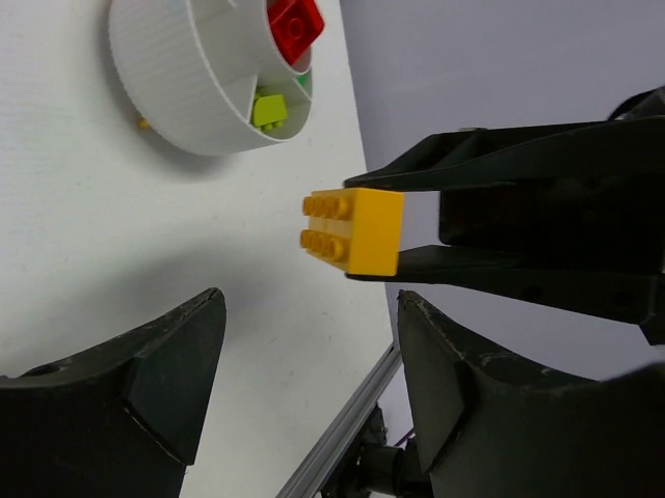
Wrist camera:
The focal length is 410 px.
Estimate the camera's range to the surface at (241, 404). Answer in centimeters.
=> 39.0 centimeters, roughly.
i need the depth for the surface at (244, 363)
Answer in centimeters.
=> The camera is 39.7 centimeters from the surface at (244, 363).
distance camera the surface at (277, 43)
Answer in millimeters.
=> I'd estimate 278 millimeters.
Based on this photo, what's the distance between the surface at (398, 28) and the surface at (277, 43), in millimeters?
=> Roughly 507 millimeters.
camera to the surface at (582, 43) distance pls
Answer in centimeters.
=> Depth: 59.1 centimeters.
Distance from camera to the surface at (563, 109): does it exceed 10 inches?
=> Yep.
